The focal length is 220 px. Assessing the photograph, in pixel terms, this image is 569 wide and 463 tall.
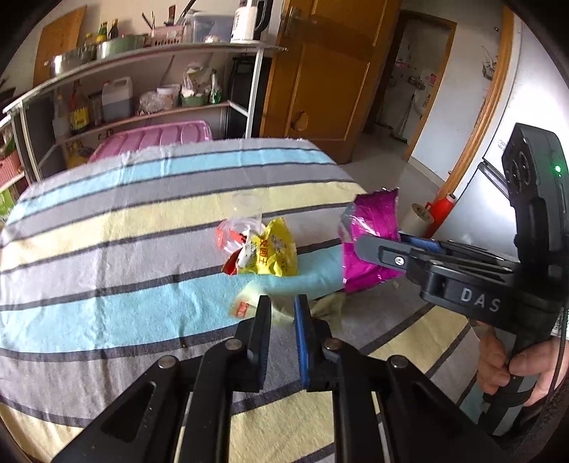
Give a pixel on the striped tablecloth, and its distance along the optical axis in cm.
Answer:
[107,249], 15.5 cm

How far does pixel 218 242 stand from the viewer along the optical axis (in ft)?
0.61

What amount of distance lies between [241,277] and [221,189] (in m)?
0.12

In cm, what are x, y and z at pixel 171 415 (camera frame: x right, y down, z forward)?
(-3.4, 5.3, 4.6)

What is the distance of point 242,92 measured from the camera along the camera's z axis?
941 mm

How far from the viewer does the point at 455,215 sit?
56.0cm

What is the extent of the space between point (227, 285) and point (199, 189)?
13.0 cm

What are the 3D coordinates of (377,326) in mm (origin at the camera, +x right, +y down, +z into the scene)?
(78, 66, 158)

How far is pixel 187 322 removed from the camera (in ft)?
0.44

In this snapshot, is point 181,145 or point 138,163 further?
point 181,145

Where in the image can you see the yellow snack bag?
(272, 255)

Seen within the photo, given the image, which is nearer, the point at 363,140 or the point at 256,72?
the point at 256,72

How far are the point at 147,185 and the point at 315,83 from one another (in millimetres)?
1129

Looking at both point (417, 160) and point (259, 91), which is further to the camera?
point (417, 160)

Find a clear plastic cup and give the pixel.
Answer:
[242,223]

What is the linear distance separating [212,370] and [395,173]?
210.6cm

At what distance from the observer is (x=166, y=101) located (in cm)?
78.4

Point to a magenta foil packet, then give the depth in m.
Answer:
(378, 217), 0.146 m

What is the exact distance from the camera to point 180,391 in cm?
5.9

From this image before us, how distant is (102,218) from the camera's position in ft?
0.58

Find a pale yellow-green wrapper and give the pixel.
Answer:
(276, 307)

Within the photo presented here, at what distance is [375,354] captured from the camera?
0.463 feet
